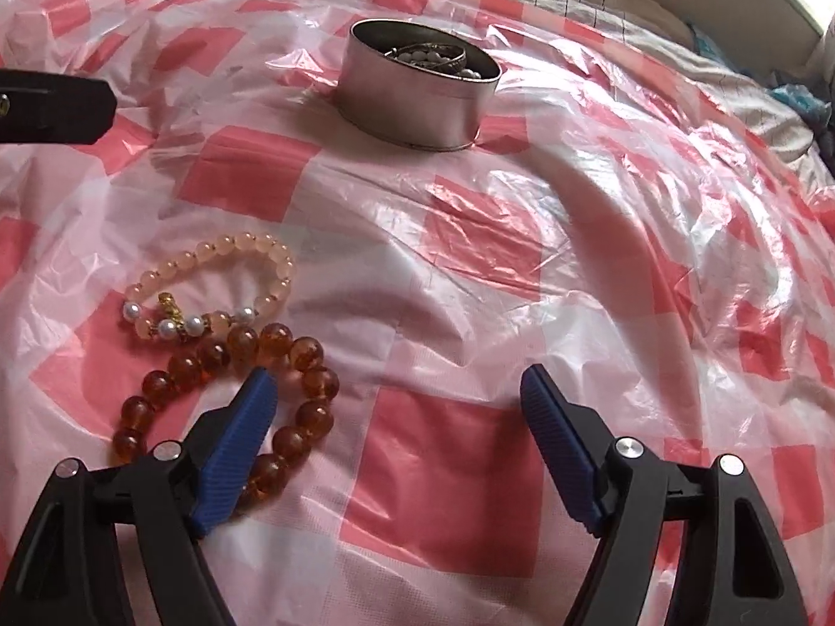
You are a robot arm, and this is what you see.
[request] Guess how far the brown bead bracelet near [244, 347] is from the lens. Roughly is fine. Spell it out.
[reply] twelve centimetres
